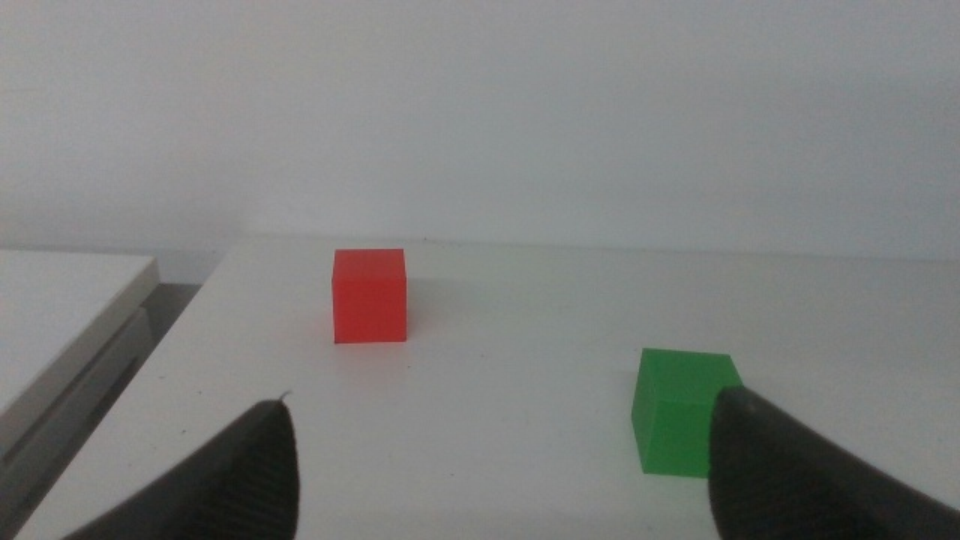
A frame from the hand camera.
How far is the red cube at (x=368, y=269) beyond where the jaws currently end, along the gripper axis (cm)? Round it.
35cm from the fingertips.
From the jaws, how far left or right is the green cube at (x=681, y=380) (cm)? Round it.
My estimate is 11cm right.
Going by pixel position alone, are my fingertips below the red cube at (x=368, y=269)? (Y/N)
Y.
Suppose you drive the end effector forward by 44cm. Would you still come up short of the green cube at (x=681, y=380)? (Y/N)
N
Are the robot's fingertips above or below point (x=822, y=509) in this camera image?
The robot's fingertips appear above point (x=822, y=509) in the camera image.
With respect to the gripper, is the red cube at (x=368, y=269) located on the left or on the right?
My answer: left.
